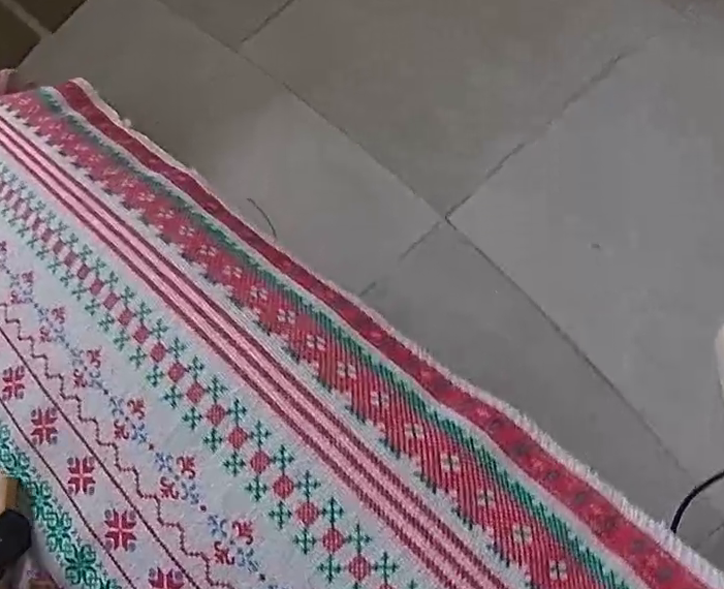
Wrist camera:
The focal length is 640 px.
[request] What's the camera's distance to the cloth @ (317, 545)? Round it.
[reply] 7 inches
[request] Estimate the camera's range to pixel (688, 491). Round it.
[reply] 14 inches
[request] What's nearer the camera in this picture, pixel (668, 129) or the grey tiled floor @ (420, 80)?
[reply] pixel (668, 129)
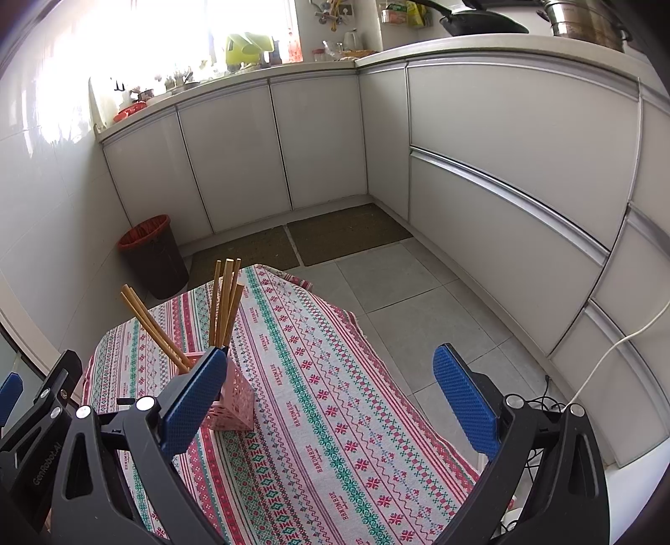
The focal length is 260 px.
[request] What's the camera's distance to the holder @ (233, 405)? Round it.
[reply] 10 inches
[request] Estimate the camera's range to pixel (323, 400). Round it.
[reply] 13 inches
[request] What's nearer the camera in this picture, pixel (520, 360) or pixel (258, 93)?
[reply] pixel (520, 360)
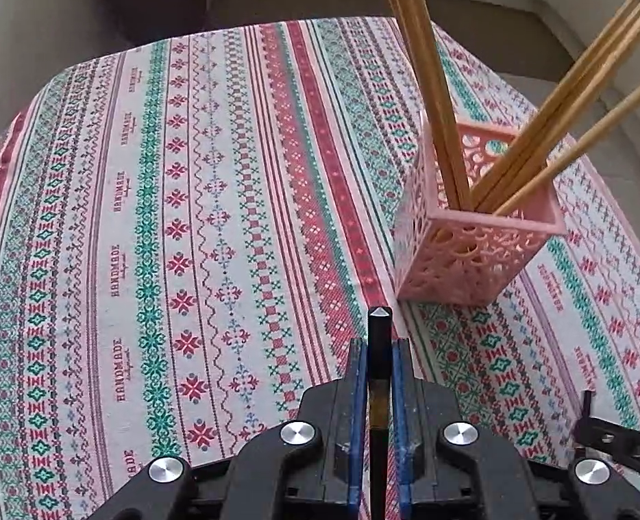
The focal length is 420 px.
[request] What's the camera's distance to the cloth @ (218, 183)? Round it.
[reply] 12 inches
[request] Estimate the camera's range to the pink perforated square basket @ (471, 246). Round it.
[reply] 8 inches
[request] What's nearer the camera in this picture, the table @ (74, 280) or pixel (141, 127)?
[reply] the table @ (74, 280)
